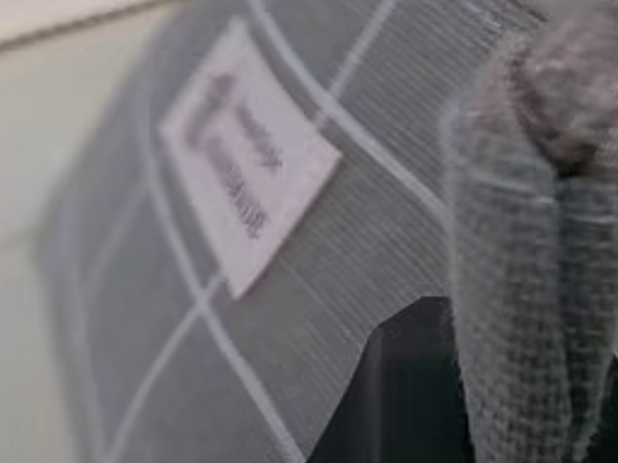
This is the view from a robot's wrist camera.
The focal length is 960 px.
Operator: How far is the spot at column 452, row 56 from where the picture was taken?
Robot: 119 millimetres
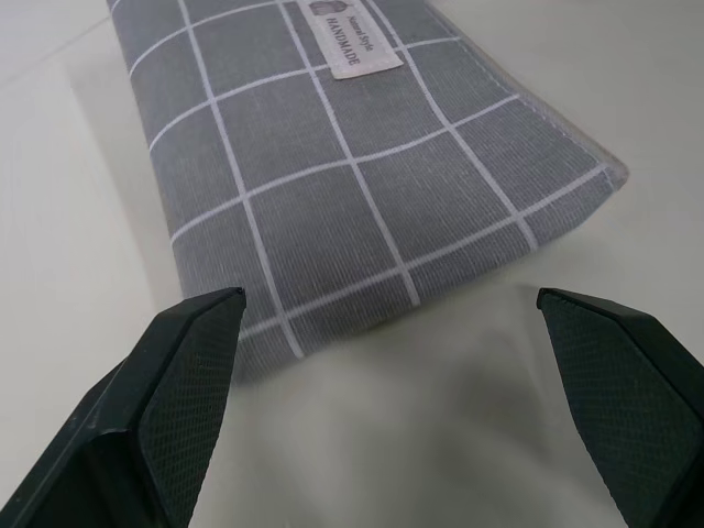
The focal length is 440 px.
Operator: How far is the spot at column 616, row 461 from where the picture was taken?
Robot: 74 millimetres
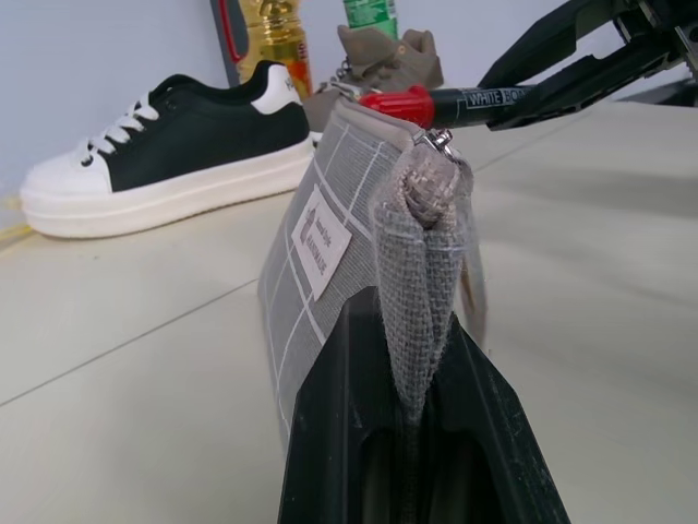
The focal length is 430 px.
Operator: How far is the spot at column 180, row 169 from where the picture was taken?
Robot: 350 millimetres
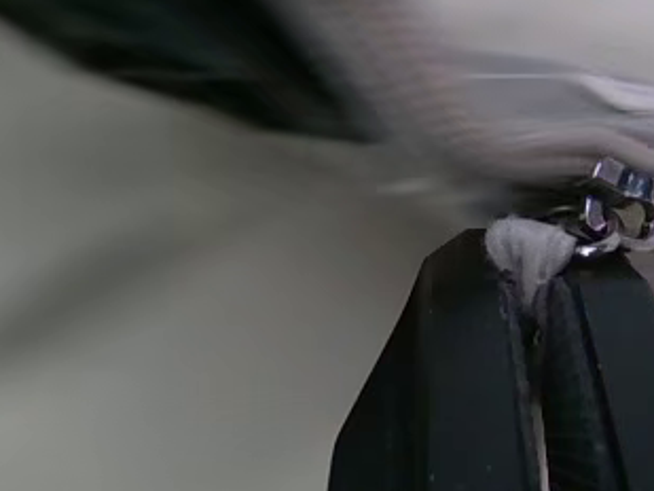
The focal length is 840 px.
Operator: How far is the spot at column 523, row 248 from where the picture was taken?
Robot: 78 millimetres
